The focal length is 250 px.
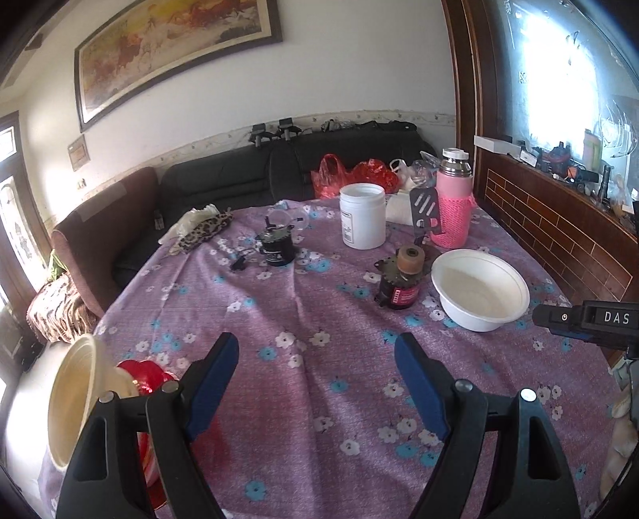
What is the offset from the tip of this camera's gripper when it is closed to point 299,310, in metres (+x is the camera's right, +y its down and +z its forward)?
(-0.026, 0.024, 0.217)

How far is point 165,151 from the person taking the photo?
144.1 centimetres

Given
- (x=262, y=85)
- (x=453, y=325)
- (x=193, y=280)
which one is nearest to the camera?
(x=453, y=325)

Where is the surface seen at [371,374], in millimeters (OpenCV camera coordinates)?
(61, 119, 256)

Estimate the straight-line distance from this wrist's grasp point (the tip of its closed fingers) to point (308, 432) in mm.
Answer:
147

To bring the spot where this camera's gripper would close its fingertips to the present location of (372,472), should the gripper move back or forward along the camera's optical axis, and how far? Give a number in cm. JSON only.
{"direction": "forward", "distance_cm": 3.5}

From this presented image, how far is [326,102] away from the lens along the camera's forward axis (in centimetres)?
135.6

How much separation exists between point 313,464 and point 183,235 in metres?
0.584

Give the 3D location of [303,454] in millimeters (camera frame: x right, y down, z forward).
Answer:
(-13, 178, 186)

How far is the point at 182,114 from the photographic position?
1.300m

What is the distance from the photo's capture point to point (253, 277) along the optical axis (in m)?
0.432

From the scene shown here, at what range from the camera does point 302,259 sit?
45.5cm

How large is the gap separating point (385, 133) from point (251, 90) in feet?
3.045

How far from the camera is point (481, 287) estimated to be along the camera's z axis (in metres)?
0.322

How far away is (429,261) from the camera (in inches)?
15.96

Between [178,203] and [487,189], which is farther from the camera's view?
[178,203]

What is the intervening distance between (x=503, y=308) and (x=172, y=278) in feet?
1.981

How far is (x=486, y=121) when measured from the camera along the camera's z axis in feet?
3.107

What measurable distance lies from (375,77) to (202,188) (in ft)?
4.507

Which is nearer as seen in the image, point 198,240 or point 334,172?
point 198,240

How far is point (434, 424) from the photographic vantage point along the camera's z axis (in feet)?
0.211

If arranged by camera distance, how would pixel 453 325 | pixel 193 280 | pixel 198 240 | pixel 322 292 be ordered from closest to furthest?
pixel 453 325 < pixel 322 292 < pixel 193 280 < pixel 198 240

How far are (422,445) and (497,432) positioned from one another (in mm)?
87

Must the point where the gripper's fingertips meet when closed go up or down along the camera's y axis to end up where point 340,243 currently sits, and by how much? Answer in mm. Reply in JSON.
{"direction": "up", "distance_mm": 86}

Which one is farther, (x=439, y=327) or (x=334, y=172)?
(x=334, y=172)

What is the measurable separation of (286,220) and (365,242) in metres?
0.228

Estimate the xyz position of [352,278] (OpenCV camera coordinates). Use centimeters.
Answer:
(5.6, 1.4, 38.9)
